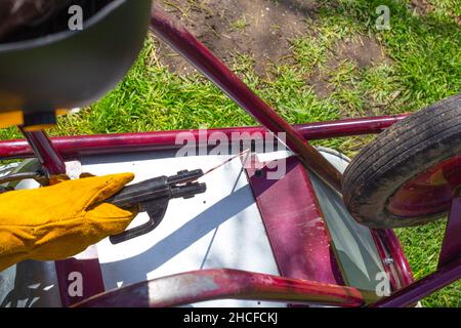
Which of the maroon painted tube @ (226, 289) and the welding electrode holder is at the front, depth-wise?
The maroon painted tube
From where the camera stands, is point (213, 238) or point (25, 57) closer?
Point (25, 57)
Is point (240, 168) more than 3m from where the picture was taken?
No
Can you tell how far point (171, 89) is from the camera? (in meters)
2.05m
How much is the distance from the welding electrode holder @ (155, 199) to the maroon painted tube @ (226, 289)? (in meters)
0.26m
